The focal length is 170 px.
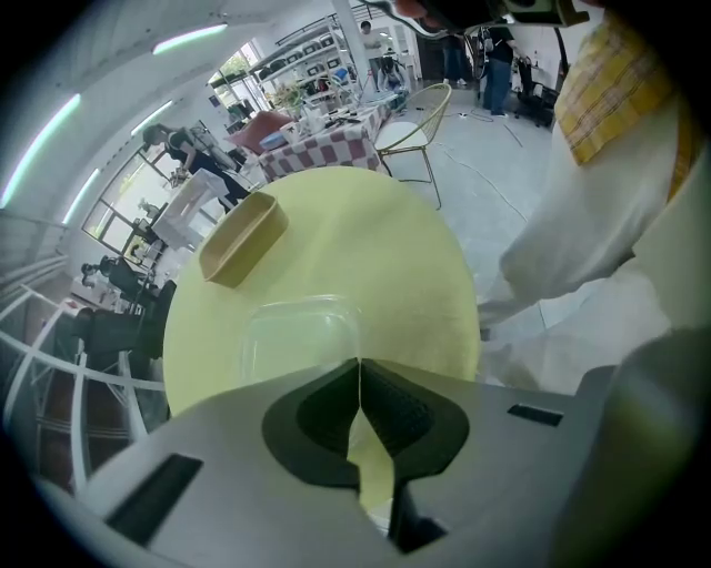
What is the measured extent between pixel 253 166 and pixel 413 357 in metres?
4.274

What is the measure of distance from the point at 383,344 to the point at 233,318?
0.714 ft

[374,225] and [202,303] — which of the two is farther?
[202,303]

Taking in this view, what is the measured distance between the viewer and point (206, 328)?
8.84 inches

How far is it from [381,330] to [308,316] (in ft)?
0.273

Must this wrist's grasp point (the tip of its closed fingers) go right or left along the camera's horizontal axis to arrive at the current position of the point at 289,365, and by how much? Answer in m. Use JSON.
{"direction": "left", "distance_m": 0.083}

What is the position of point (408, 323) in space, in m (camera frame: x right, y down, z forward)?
(0.048, 0.041, 0.153)

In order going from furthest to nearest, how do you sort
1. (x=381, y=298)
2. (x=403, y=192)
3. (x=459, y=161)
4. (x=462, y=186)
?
(x=459, y=161), (x=462, y=186), (x=403, y=192), (x=381, y=298)

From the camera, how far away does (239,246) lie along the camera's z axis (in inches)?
7.96

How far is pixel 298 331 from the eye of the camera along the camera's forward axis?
0.180m

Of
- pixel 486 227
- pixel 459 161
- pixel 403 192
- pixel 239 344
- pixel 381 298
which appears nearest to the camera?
pixel 381 298

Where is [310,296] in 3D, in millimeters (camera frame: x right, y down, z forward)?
(-56, 20, 193)

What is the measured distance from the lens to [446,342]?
0.137 meters

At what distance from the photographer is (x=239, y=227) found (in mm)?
282

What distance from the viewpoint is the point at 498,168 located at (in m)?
1.133

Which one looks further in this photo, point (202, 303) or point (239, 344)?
point (202, 303)

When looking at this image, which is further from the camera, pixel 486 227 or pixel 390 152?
pixel 486 227

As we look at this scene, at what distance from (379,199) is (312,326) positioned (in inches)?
7.74

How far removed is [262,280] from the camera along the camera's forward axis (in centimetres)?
22.7

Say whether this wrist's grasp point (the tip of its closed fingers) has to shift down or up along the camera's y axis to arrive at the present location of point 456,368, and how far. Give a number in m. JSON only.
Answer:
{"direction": "down", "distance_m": 0.024}

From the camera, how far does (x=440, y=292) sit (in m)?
0.157

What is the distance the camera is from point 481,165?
47.31 inches

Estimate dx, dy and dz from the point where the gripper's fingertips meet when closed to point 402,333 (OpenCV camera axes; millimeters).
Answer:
(34, -3, 41)

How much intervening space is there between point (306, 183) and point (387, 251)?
248 millimetres

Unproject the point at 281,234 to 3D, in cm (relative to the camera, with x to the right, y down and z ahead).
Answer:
(-12.4, -7.4, 25.6)

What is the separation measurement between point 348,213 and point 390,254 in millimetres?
97

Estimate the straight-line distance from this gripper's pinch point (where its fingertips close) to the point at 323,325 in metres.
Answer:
0.078
